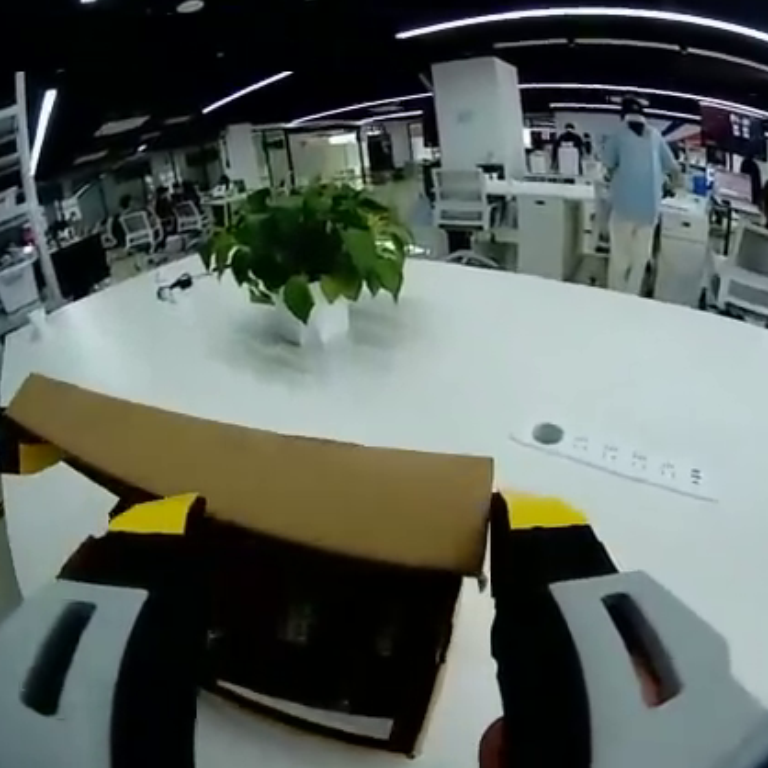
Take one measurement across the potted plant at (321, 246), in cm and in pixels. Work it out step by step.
True size: about 25.3 cm
Opposite edges: (271, 303), (368, 195)
Size in the image = sqrt((368 - 271)^2 + (303 - 195)^2) = 145 px
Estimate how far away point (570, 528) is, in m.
0.08
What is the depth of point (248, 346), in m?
0.76
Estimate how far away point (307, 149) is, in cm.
593.9
